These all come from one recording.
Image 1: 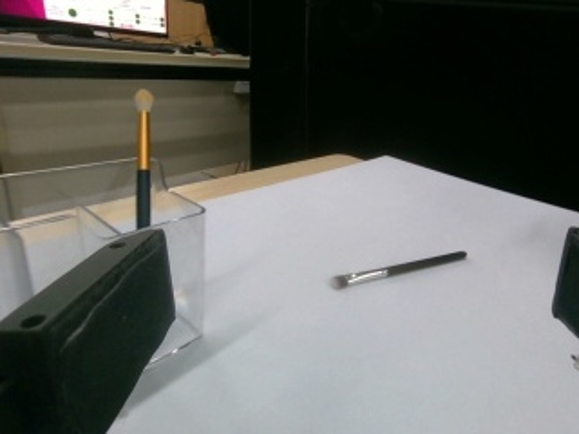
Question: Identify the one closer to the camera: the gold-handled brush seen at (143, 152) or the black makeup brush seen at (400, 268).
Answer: It's the gold-handled brush.

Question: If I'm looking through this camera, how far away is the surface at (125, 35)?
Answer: Approximately 1.69 metres.

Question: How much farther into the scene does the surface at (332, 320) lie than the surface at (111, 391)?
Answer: 0.21 metres behind.

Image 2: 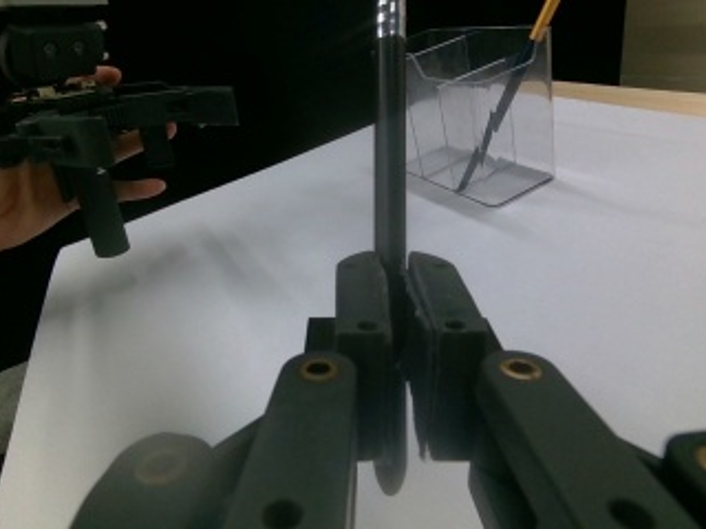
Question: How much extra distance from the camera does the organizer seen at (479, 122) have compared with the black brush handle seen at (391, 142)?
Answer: About 0.21 metres further away.

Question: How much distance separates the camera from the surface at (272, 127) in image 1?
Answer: Its depth is about 1.52 metres.

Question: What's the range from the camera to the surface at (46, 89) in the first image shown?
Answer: I'd say 1.29 metres.

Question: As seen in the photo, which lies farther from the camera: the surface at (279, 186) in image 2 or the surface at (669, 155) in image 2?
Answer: I think the surface at (279, 186) in image 2.

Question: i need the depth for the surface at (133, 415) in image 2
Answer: 0.24 metres from the camera.

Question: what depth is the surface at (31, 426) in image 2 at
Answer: The camera is 0.26 metres from the surface at (31, 426) in image 2.

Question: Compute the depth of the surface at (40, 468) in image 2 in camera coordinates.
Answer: The depth is 0.23 metres.

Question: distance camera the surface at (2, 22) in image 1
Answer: It's about 1.40 metres away.

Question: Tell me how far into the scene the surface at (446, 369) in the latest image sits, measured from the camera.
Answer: The surface at (446, 369) in the latest image sits about 0.08 metres away.

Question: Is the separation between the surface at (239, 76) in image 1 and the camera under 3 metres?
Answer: Yes

